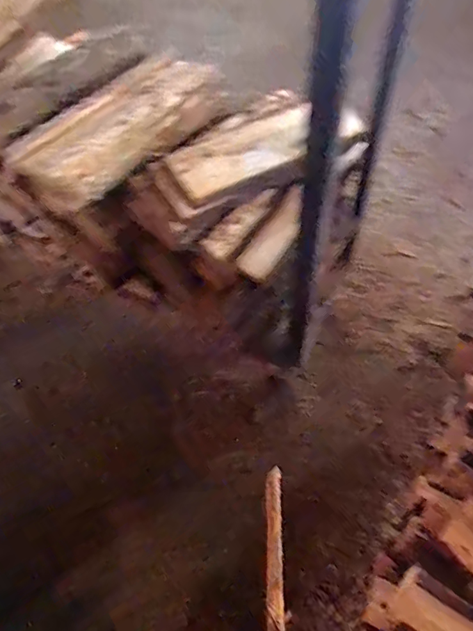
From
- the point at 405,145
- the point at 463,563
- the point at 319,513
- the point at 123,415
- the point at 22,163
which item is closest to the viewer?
the point at 463,563

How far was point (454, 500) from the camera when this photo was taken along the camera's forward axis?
77.5 centimetres

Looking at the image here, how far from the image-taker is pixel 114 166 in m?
1.042

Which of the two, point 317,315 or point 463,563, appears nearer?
point 463,563

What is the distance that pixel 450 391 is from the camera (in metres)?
1.333

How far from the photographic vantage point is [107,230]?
112.4cm

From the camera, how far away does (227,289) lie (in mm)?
1087

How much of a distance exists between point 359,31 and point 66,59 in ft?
2.498

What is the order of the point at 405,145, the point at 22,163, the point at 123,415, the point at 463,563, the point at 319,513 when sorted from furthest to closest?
the point at 405,145
the point at 319,513
the point at 123,415
the point at 22,163
the point at 463,563

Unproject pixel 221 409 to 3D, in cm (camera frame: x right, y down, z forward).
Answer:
(-4.4, 26.8, 133.2)

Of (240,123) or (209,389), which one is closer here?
(240,123)

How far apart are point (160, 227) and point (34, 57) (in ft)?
2.058

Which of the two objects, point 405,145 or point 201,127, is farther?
point 405,145

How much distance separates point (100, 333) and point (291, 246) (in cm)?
70.1

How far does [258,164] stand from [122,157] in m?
0.302

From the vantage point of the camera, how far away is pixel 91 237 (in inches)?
44.87

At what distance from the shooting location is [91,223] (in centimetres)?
109.2

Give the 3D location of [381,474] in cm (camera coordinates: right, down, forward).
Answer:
(41.5, 45.7, 132.3)

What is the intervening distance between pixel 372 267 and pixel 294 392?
540 mm

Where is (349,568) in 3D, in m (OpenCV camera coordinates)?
(0.300, 0.674, 1.222)

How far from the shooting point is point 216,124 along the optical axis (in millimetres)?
1102

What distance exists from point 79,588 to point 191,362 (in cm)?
52.8

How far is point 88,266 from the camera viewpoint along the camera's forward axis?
1367mm
